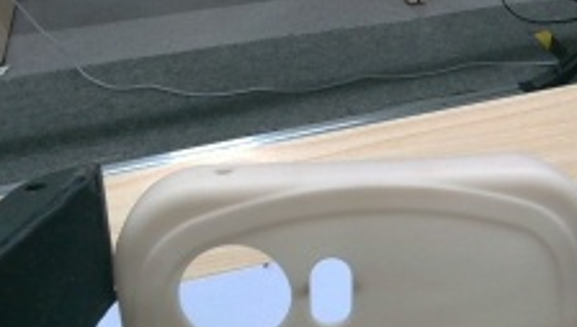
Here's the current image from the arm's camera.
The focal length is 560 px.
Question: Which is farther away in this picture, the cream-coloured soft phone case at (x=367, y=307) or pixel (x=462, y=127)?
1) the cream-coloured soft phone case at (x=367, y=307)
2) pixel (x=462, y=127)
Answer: 2

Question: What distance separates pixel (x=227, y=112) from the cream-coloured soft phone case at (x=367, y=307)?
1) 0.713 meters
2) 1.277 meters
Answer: 2

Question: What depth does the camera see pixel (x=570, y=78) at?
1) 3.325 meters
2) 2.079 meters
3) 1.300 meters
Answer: 3

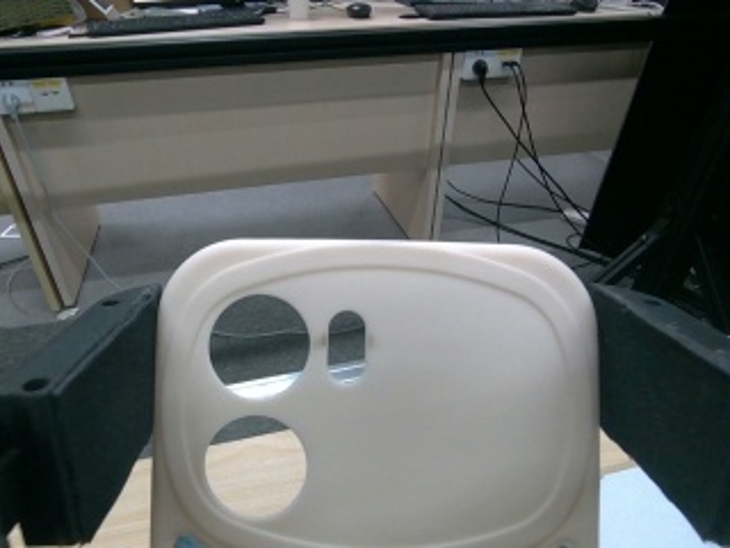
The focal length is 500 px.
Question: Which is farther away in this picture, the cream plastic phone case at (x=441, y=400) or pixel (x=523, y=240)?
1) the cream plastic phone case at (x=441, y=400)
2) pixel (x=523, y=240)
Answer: 2

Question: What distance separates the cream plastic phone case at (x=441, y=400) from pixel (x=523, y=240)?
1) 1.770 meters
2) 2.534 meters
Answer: 1

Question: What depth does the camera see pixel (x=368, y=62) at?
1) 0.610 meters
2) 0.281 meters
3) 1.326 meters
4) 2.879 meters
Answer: 3

